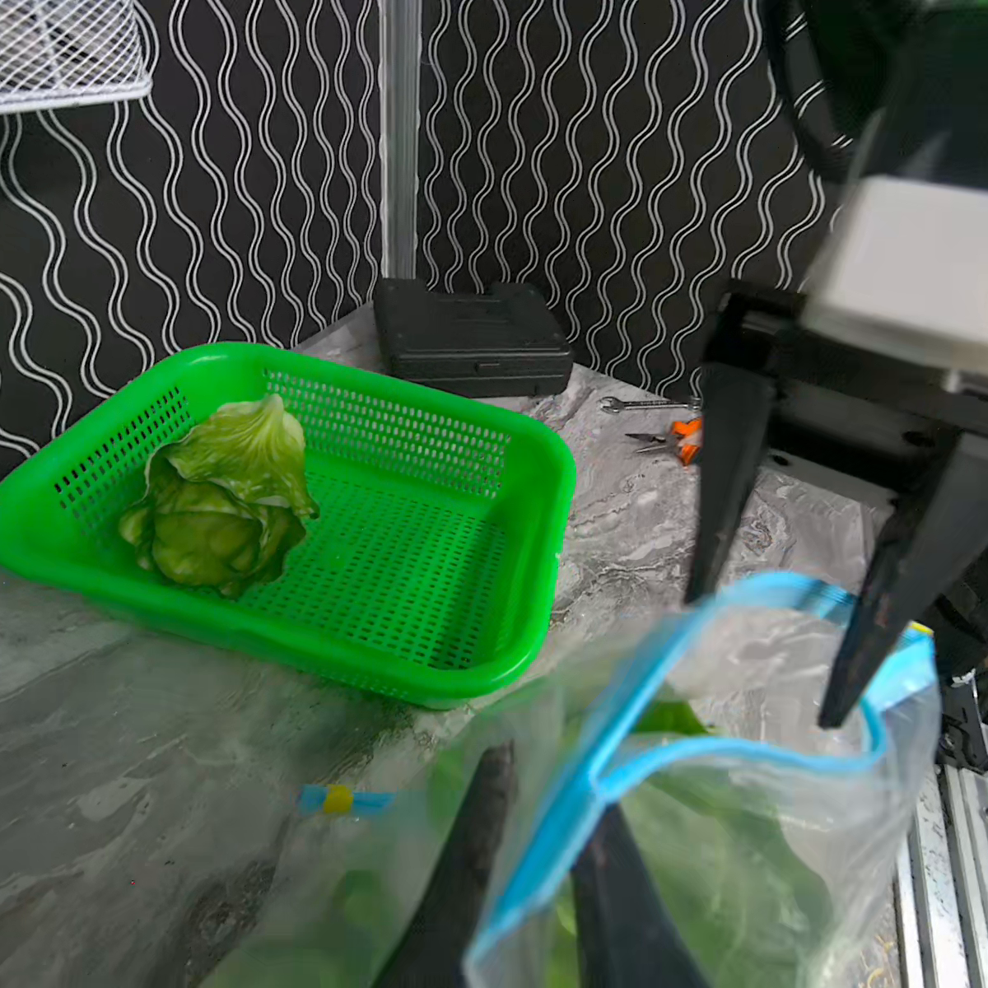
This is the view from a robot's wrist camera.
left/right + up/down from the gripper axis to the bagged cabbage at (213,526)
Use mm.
233 millimetres left; 122 millimetres down
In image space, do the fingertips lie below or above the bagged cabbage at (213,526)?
below
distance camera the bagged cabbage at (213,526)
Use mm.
~389 millimetres
